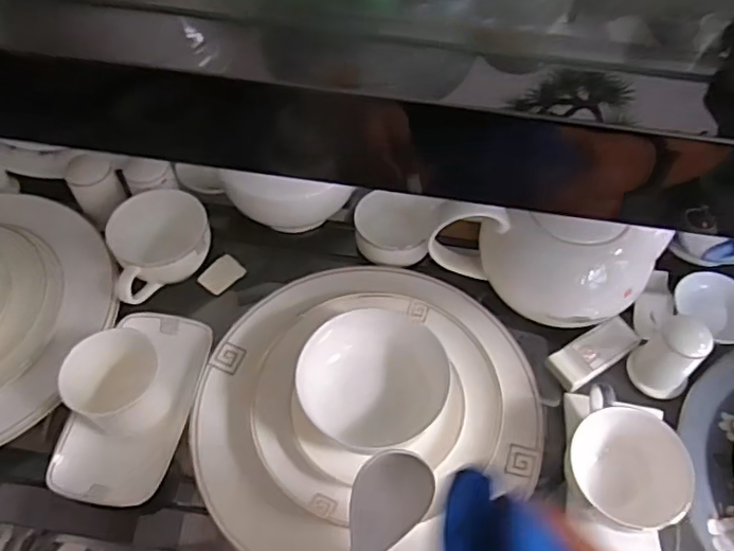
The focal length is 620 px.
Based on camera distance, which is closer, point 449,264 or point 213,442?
point 213,442

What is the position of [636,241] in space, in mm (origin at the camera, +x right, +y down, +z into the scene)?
(224, -29, 504)

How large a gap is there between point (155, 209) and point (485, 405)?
1.109 feet

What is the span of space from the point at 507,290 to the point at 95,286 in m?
0.377

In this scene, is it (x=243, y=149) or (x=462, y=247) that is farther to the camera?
(x=243, y=149)

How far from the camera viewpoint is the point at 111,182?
0.603 meters

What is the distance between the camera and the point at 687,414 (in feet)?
1.645

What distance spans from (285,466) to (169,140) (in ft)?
5.416

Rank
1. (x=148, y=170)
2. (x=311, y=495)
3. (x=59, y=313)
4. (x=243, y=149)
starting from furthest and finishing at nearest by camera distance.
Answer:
(x=243, y=149), (x=148, y=170), (x=59, y=313), (x=311, y=495)

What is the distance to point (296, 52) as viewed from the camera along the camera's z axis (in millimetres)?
300

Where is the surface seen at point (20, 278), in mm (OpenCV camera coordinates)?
(-289, 2, 535)

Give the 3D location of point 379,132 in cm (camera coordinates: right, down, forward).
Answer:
(1.0, -11.1, 48.4)

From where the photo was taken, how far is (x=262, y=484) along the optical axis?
485 millimetres

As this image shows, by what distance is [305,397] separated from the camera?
468 millimetres

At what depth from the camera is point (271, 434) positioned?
48.3 centimetres

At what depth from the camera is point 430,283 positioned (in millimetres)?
574

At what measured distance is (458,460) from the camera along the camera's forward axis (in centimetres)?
46.7

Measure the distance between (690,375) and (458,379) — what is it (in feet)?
0.661

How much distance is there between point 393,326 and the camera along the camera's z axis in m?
0.499

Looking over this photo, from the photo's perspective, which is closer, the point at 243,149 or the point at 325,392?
the point at 325,392

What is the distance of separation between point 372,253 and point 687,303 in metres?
0.299

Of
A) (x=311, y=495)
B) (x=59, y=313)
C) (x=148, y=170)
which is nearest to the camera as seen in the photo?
(x=311, y=495)

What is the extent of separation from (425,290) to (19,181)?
442mm
